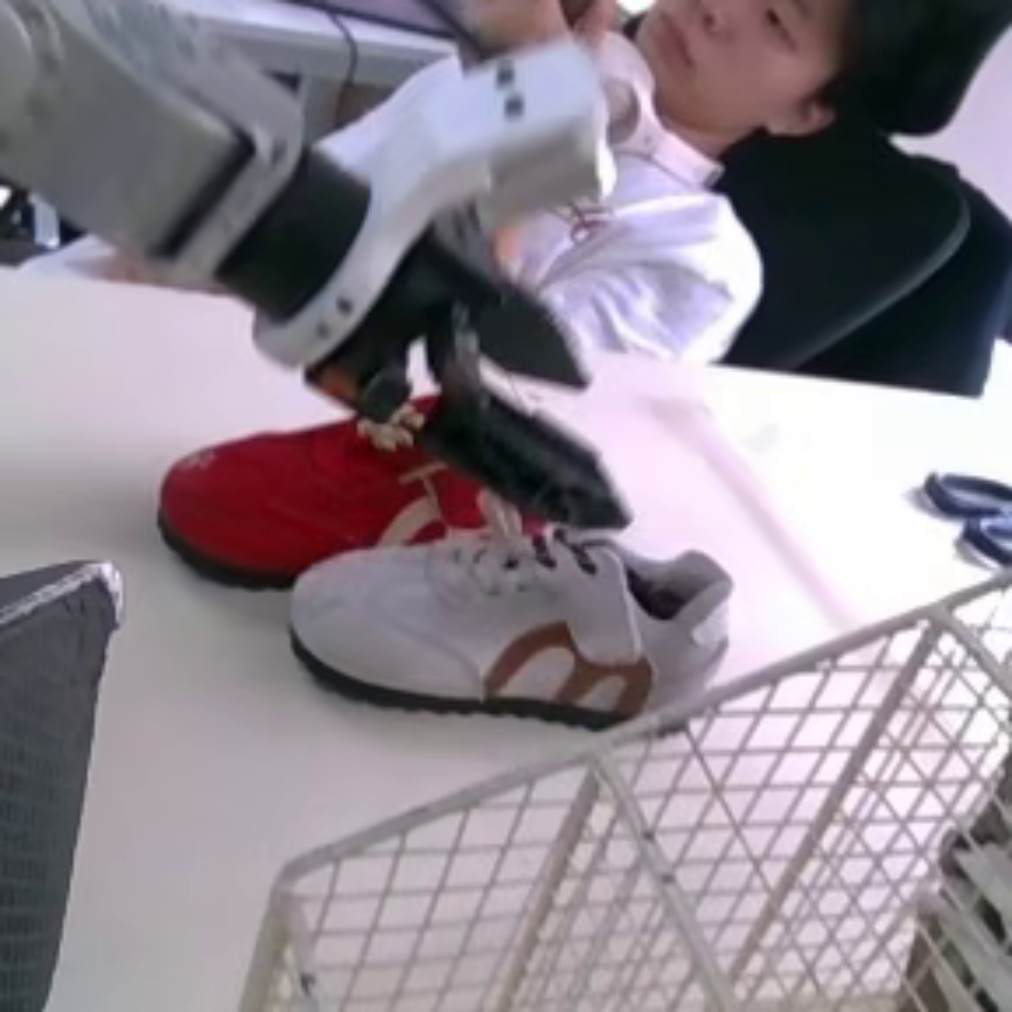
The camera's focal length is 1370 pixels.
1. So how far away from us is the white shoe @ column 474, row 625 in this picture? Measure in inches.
~19.4 in
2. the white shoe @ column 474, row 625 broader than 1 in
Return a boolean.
true
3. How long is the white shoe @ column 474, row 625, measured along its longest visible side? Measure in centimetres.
~16.6 cm
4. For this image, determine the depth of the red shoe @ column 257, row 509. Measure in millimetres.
~528 mm
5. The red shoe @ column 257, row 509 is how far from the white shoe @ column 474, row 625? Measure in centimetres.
~10.1 cm
